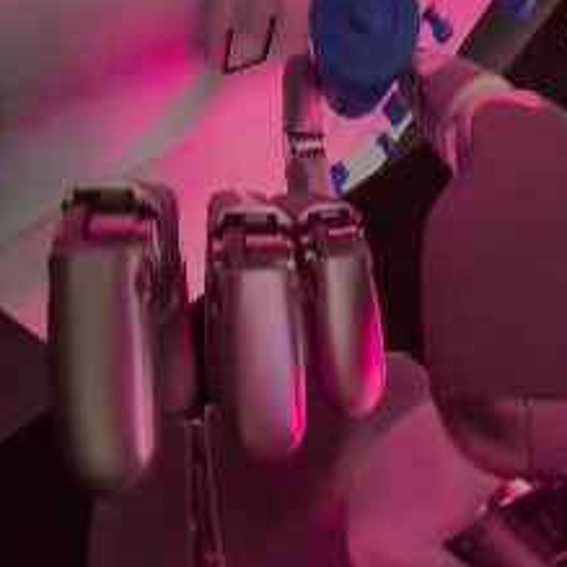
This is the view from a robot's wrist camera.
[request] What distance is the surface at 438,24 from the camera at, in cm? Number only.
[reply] 16.1
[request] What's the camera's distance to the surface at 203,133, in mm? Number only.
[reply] 155
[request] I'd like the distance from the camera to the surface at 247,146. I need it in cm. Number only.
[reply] 18.7
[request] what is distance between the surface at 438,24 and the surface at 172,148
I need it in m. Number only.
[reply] 0.158
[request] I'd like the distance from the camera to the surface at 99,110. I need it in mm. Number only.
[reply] 109
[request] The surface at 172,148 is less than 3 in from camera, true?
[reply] No.
